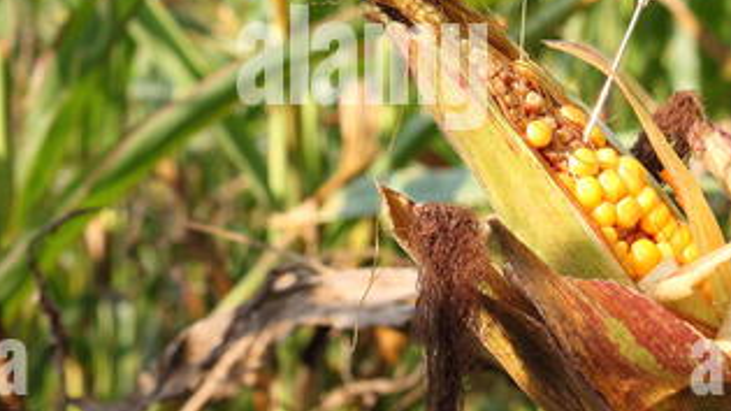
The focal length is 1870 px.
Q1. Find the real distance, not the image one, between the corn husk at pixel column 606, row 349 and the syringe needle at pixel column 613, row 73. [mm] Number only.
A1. 79

